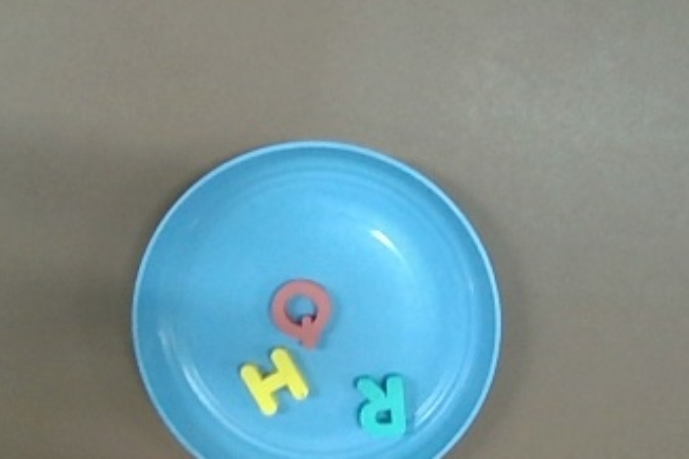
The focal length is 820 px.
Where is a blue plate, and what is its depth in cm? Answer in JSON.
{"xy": [394, 381], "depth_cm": 45.0}
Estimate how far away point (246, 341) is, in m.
0.459
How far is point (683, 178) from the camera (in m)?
0.436
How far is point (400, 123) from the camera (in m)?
0.444
